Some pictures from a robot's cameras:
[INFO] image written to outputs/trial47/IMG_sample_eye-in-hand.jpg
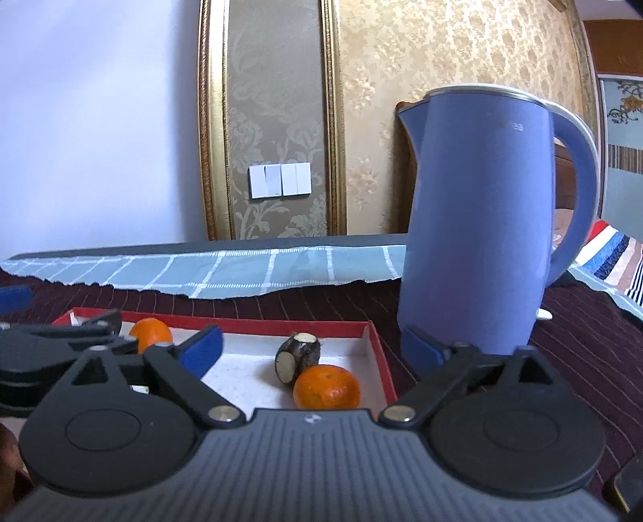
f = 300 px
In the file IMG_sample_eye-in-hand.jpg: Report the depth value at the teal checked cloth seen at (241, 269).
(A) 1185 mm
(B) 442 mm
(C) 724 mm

B

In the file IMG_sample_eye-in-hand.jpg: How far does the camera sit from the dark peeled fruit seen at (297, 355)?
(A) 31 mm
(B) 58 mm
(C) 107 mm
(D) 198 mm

D

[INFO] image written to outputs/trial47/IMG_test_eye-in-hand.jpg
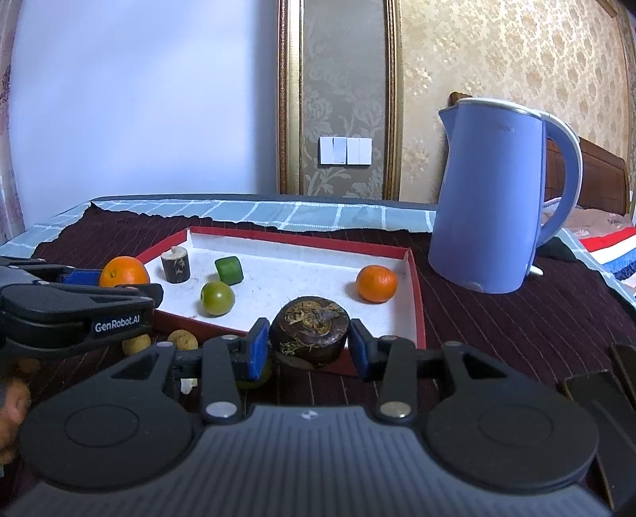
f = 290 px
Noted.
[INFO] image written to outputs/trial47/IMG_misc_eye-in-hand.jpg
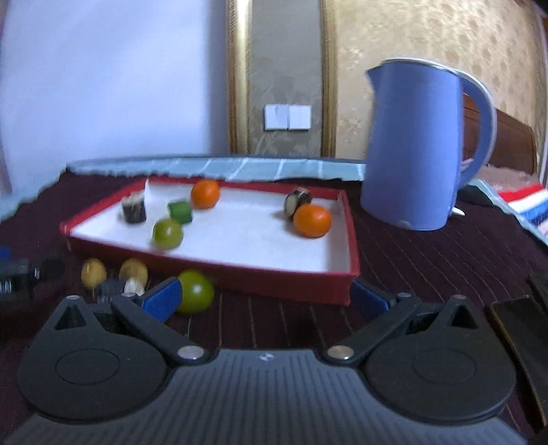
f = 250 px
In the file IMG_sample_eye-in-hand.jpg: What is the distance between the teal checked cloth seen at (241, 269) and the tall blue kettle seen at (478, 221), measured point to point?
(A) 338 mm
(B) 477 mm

A

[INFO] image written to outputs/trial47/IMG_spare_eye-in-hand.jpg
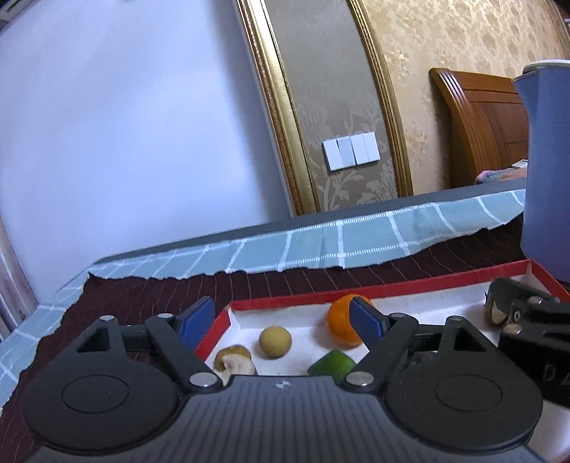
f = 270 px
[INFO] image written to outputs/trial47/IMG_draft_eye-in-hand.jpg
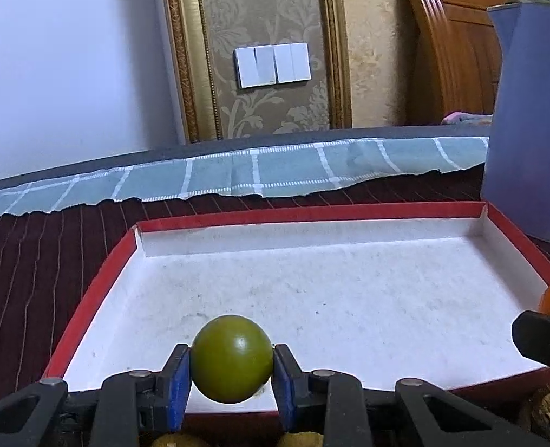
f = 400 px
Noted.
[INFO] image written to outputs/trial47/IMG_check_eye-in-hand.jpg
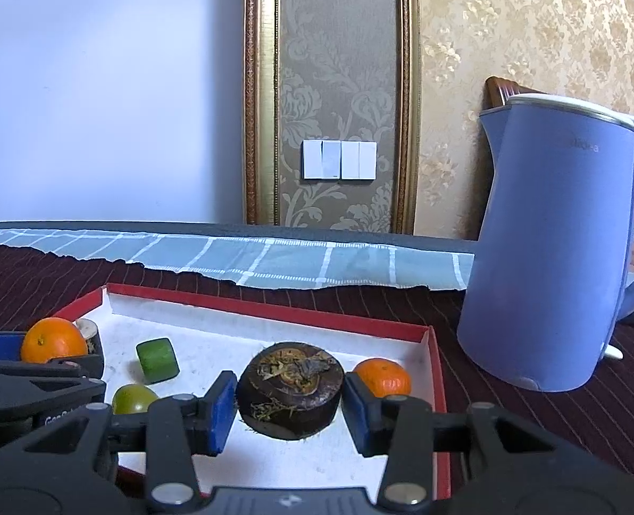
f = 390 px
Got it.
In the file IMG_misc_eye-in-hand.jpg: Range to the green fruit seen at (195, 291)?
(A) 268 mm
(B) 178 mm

B

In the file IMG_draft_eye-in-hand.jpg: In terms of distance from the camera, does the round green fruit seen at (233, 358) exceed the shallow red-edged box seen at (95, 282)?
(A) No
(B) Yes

A

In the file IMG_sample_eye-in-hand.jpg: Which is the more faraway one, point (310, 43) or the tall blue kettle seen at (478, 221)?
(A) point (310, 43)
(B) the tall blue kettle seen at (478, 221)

A

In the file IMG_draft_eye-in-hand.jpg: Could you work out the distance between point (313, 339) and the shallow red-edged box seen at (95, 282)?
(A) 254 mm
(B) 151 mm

B

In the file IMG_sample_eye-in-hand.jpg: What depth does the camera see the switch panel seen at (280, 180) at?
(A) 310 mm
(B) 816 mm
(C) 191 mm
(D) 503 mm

B

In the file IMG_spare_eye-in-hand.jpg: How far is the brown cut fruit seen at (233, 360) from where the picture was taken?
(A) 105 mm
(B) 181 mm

B

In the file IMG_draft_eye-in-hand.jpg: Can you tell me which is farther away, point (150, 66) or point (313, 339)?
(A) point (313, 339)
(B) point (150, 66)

B

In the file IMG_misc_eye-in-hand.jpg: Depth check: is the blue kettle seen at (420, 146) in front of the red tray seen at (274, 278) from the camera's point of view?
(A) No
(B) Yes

A

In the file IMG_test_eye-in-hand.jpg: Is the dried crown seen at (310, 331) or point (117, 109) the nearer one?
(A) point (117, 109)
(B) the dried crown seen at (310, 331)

B

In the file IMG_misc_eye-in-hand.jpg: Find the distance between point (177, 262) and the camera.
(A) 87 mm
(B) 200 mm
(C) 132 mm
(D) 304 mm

B

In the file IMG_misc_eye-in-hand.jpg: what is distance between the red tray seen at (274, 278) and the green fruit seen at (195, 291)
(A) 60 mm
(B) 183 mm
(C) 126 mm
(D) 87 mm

A

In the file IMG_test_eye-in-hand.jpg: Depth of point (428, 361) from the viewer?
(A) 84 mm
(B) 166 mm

A

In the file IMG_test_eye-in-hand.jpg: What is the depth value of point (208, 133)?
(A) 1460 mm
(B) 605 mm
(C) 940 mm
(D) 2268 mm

C

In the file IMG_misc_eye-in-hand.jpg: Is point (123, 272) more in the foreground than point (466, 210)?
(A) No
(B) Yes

B

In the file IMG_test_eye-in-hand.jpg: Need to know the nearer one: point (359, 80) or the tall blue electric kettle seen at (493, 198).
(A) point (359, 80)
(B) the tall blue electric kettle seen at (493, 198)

B

